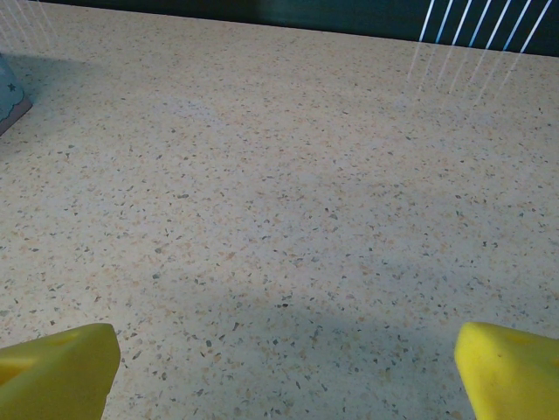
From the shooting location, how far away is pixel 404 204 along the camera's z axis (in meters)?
0.231

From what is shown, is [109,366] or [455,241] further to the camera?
[455,241]

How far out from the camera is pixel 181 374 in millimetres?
159

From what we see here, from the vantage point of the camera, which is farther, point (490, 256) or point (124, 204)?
point (124, 204)

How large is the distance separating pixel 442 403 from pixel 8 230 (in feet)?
0.857

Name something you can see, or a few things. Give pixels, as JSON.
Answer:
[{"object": "tin", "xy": [8, 87]}]

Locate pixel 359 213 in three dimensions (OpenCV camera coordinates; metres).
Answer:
(0.052, 0.000, 0.225)

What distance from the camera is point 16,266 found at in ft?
0.639

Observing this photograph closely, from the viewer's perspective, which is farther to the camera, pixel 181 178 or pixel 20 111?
pixel 20 111

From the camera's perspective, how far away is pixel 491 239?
213mm

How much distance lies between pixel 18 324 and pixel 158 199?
0.101 m

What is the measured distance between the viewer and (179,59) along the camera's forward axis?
353mm

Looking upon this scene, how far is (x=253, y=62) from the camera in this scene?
1.154 ft

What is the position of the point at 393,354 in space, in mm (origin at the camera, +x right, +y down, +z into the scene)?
(55, 69, 167)

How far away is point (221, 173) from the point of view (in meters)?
0.246

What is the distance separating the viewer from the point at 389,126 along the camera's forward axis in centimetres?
28.6

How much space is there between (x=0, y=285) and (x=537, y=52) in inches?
20.85

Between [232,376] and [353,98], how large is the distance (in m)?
0.253
